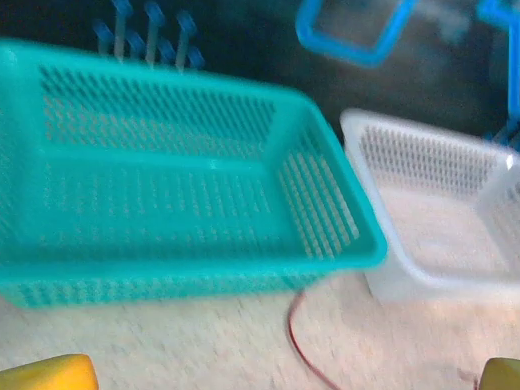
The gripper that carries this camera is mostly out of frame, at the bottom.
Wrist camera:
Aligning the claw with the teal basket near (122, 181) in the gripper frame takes 18.4 cm left and 7.0 cm down.
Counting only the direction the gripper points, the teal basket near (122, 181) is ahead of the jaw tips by 34.2 cm.
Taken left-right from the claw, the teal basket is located 18.4 cm left.
